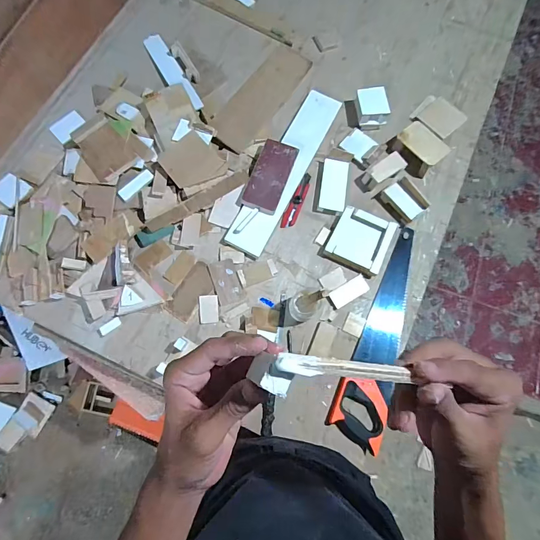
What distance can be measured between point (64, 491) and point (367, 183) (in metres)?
1.552

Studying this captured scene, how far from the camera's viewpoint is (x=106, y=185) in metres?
0.845

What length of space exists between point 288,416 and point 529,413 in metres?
1.212

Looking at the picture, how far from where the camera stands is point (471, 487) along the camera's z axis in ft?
0.930

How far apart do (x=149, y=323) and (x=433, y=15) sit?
1.222 metres

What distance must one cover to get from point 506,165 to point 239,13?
1.335 m

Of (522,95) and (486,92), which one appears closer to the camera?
(486,92)

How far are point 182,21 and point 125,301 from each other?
863mm

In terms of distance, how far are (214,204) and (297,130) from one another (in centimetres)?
30.6

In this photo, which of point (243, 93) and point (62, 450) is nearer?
point (243, 93)

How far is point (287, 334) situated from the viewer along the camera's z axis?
2.601 ft

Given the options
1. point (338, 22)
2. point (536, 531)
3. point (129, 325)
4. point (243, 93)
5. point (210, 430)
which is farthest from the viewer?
point (536, 531)

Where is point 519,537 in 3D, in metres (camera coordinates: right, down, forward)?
(0.955, 1.023, 1.310)

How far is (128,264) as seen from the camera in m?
0.754

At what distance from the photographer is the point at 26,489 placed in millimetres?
1288

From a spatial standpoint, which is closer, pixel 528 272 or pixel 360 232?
pixel 360 232

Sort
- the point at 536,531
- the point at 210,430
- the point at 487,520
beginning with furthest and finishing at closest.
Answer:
the point at 536,531 → the point at 487,520 → the point at 210,430

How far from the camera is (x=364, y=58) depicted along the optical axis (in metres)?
1.010

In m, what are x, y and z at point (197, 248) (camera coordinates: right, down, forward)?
(-0.177, -0.051, 0.835)

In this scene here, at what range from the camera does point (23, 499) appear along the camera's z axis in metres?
1.282

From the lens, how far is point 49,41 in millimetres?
1297

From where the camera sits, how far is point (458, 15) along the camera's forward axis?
1053mm

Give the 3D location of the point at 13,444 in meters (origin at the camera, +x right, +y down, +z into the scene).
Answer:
(-0.975, 0.661, 1.297)
